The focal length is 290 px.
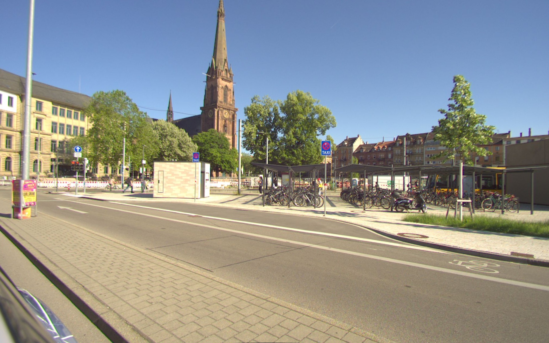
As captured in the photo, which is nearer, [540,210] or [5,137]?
[540,210]

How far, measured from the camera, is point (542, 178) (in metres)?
20.4

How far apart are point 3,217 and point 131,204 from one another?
8211mm

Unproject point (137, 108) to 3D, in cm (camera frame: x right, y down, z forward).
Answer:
(-3053, -1380, 6550)

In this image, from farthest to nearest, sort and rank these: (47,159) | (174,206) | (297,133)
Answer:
1. (47,159)
2. (297,133)
3. (174,206)

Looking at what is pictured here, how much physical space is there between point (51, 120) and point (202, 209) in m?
73.4

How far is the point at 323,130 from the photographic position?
62.2 metres

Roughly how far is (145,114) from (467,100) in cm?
6675

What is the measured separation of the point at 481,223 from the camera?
10.2 m

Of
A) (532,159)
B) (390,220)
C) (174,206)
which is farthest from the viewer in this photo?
(532,159)

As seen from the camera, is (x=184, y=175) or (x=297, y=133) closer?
(x=184, y=175)

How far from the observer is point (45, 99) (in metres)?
65.9

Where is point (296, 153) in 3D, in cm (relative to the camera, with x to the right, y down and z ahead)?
(557, -344, 5938)

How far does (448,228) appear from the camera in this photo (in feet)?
32.7

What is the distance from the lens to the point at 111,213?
12.5 m

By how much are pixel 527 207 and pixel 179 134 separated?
69078 mm

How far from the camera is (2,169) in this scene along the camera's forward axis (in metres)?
59.4

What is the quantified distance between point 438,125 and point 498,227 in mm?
4694

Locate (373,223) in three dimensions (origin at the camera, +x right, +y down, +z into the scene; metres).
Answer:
(3.78, 1.88, 10.46)

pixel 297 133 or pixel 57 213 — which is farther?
pixel 297 133

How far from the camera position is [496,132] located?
38.2ft

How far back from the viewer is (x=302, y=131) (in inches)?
2323

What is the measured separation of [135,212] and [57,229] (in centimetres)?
594
